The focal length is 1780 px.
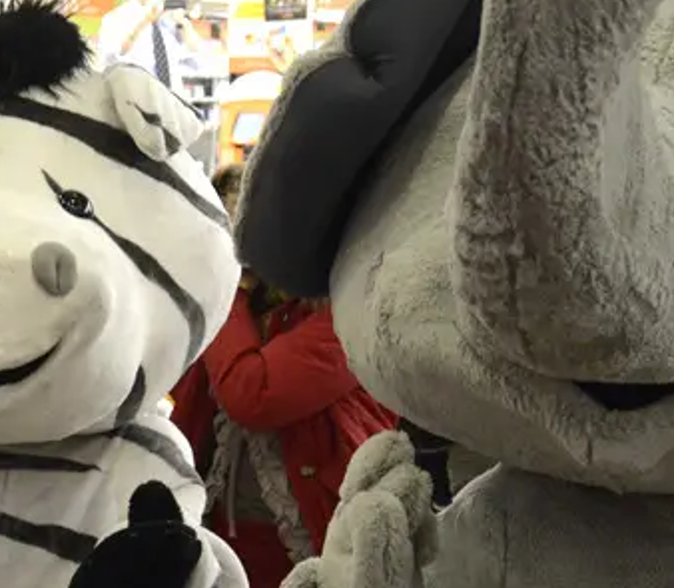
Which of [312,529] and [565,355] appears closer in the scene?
[565,355]

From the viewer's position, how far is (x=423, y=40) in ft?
4.54

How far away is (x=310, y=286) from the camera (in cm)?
156

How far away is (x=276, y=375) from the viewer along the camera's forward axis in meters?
2.78

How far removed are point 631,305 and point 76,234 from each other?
3.20 feet

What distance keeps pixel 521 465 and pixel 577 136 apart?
1.42 feet

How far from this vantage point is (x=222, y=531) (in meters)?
2.96

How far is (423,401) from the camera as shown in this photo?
136 centimetres

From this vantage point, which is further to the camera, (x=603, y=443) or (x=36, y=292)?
(x=36, y=292)

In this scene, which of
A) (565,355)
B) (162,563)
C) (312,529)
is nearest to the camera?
(565,355)

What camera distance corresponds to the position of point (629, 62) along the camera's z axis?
3.36 ft

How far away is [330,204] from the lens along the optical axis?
4.81ft

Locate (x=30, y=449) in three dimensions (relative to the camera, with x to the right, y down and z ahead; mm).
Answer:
(-352, 179, 2034)

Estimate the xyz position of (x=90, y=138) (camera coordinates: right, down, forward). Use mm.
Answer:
(-291, -184, 2093)

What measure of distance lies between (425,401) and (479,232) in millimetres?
313

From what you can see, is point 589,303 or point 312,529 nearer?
point 589,303

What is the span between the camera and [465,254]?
3.59 feet

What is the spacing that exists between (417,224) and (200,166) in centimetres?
88

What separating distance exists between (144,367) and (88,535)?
7.9 inches

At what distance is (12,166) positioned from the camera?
2031 mm

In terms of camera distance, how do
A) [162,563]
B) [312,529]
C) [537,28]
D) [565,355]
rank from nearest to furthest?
[537,28], [565,355], [162,563], [312,529]

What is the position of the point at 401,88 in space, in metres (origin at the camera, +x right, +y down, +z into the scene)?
(0.05, -0.16, 1.40)

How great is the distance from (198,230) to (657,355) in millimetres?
1024
